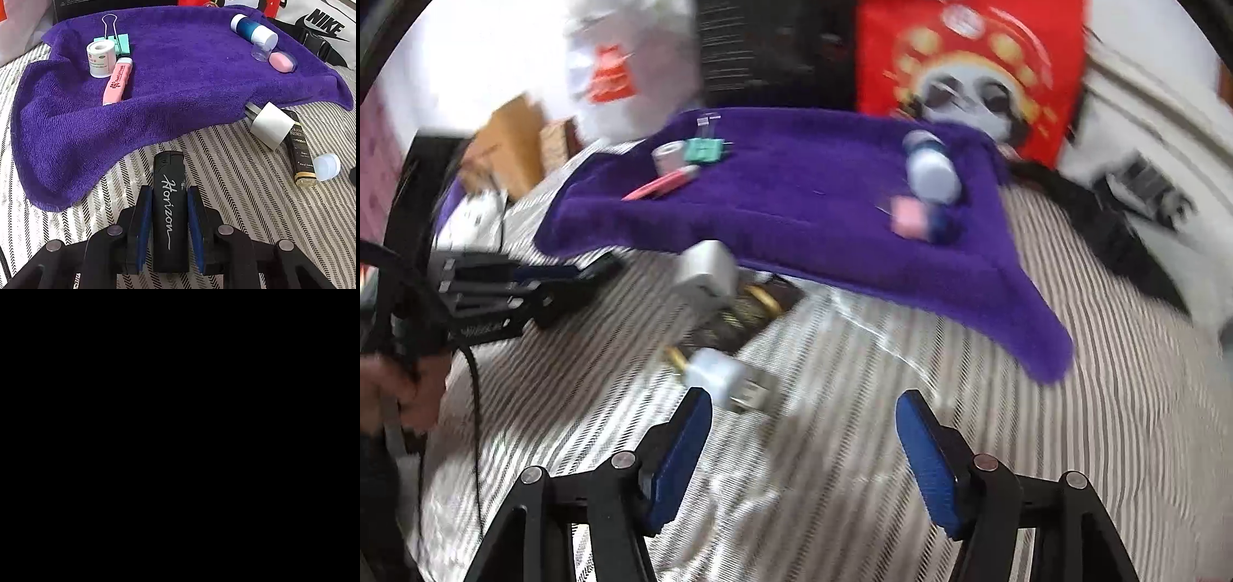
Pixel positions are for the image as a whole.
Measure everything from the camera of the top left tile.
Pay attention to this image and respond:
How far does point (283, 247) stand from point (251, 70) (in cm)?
20.9

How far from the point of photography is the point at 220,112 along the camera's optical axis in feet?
0.50

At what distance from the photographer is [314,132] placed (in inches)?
7.06

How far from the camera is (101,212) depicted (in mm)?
116

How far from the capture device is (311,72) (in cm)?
22.8

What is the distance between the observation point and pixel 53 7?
0.22 m

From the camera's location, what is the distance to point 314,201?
0.438 ft

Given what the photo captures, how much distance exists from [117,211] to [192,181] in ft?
0.18

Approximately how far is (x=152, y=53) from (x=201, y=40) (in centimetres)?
8.0

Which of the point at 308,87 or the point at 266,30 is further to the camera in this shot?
the point at 266,30

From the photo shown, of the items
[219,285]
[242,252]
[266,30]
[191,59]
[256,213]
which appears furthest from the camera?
[266,30]

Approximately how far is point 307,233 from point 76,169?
0.560 ft

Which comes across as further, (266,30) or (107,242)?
(266,30)

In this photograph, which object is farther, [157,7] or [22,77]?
[157,7]

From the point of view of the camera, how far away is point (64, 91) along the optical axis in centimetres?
13.3

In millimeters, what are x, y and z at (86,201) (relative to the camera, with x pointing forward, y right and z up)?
(119, -60, -38)

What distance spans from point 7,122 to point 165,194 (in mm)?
174

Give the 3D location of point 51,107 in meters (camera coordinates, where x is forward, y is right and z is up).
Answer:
(0.112, -0.084, 0.024)

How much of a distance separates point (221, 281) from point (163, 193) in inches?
2.61

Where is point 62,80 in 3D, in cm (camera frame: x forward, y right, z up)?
(13.9, -9.5, 5.2)

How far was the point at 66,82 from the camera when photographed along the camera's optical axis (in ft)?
0.48

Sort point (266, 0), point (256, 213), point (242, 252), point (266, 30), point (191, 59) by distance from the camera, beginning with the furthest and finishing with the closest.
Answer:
point (266, 0)
point (266, 30)
point (191, 59)
point (256, 213)
point (242, 252)

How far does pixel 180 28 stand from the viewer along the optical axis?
0.27 metres
